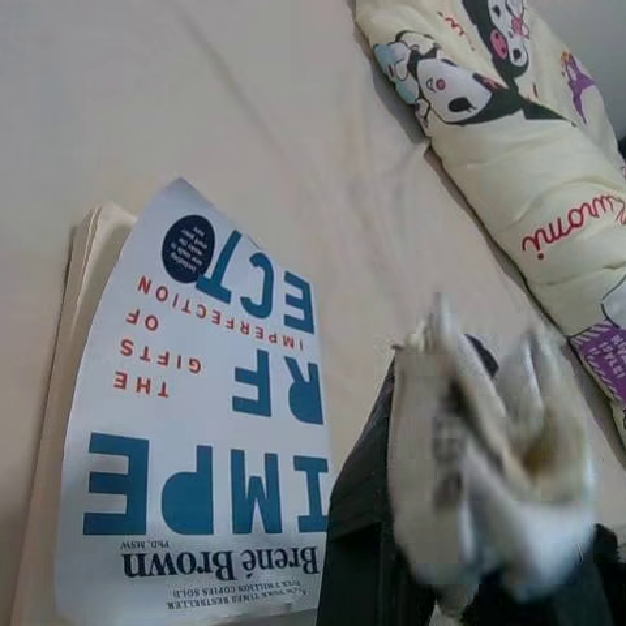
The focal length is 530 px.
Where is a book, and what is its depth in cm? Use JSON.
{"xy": [198, 432], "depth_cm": 24.7}
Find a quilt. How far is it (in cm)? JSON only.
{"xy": [584, 223], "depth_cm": 57.0}
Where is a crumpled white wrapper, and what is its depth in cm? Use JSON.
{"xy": [479, 468], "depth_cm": 6.5}
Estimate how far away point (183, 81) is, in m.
0.391
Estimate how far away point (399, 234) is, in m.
0.486
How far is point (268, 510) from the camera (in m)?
0.256
